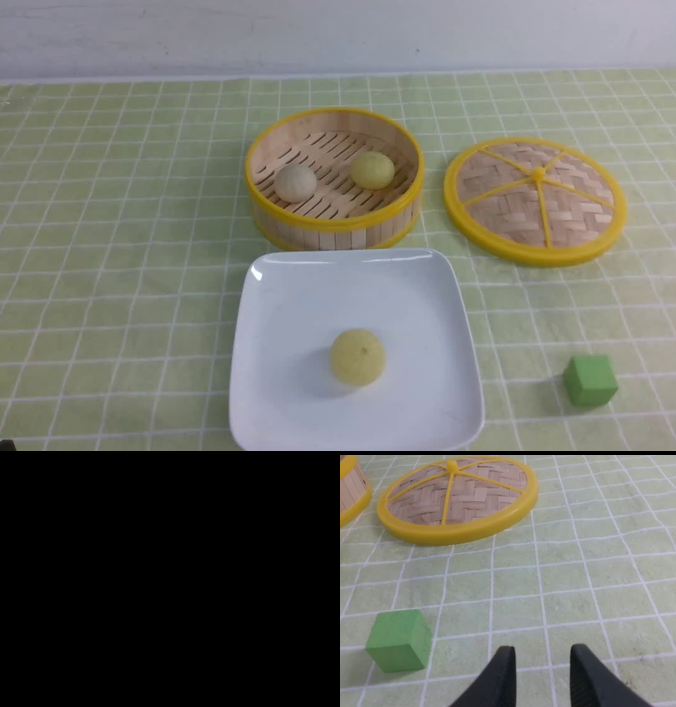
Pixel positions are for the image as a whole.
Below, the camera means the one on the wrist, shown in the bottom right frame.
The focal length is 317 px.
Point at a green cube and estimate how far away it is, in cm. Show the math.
Position in the image: (399, 640)
Opposite edges: (365, 644), (431, 638)
Apparent span = √((431 − 365)² + (644 − 638)²) = 66 px
True span ≈ 5.2 cm
Depth = focal length × true span ÷ apparent span = 317 × 5.2 ÷ 66 = 25.0 cm
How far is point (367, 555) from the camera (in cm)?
38.0
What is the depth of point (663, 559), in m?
0.321
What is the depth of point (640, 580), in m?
0.304
